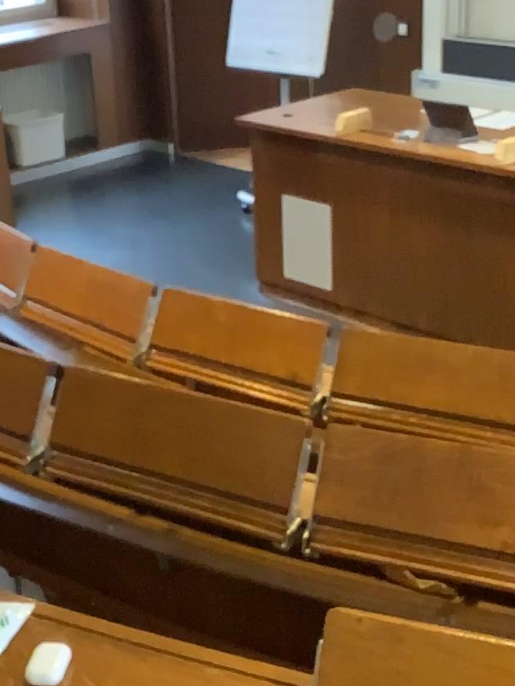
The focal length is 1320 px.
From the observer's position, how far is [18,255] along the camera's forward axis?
4009mm

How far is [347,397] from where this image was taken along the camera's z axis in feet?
10.2

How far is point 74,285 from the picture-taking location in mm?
3788

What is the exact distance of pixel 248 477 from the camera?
233 centimetres

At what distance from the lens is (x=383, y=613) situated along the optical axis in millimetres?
2153

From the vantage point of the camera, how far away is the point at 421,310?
313 cm

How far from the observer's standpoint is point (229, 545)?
7.99 feet

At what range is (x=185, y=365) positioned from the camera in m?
3.41
